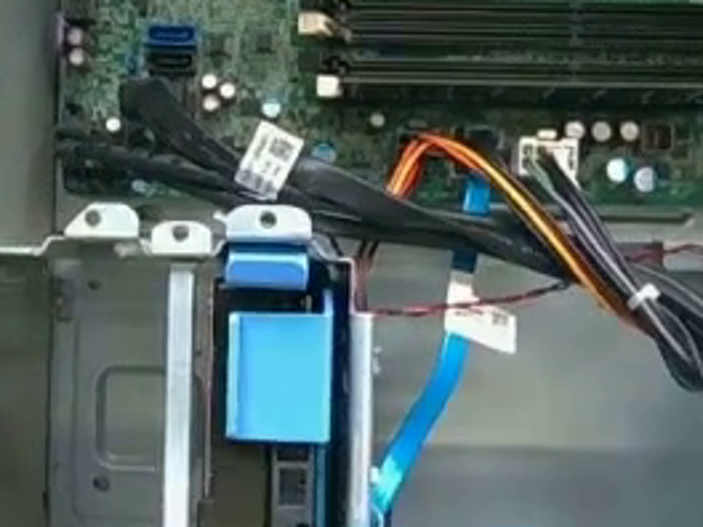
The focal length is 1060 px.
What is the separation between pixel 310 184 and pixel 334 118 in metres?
0.069

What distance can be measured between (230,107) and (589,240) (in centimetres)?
12.7

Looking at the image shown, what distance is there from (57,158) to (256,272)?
16.1 cm

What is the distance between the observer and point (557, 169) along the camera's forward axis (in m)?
0.325

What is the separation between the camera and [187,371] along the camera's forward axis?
218mm

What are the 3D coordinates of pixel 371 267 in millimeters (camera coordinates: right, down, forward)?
(5, 1, 310)

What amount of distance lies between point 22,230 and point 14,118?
35 mm

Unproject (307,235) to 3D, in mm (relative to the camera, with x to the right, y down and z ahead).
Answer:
(-9, -6, 214)

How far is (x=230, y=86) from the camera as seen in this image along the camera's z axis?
34.8 centimetres

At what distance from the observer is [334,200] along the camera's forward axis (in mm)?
291

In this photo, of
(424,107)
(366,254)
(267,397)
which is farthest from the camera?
(424,107)

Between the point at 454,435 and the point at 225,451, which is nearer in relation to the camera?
the point at 225,451

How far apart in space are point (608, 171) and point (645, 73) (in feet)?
0.112

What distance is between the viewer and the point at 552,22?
35.3 cm

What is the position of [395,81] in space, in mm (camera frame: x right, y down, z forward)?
(14, -58, 338)

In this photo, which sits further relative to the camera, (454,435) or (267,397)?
(454,435)

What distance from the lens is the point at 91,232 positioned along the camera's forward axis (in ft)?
0.693

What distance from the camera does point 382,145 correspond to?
0.354m

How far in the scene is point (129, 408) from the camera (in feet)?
1.206

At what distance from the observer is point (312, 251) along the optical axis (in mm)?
222

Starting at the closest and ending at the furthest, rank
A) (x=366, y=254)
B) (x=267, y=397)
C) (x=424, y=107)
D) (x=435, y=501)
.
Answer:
(x=267, y=397) → (x=366, y=254) → (x=424, y=107) → (x=435, y=501)

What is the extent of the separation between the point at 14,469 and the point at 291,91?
0.151m

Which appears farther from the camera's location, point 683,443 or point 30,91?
point 683,443
